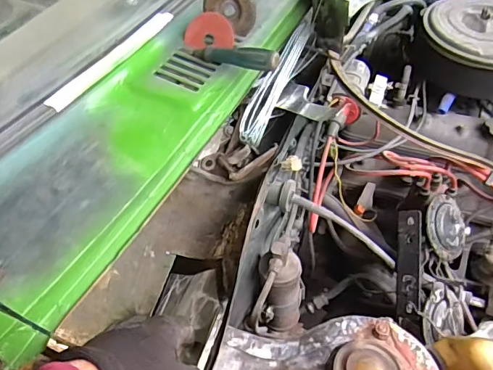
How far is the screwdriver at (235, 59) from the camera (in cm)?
58.7
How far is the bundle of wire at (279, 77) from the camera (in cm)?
64.2
